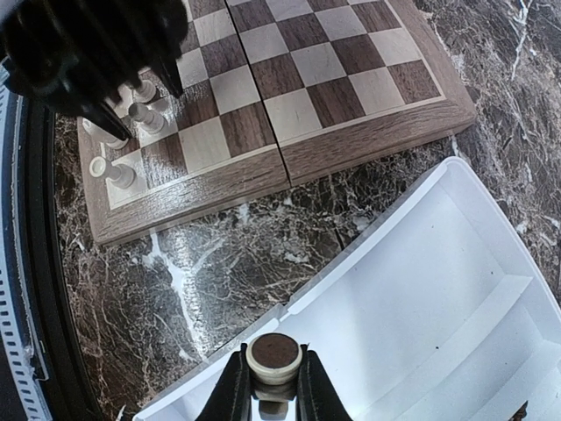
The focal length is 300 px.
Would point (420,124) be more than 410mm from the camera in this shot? Nope
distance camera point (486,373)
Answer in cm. Approximately 16.8cm.
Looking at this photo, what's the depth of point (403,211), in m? Maybe 0.152m.
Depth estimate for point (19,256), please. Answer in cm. Maybe 21.7cm.
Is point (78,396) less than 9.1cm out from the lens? Nope
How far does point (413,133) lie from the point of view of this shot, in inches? About 6.8in from the camera.
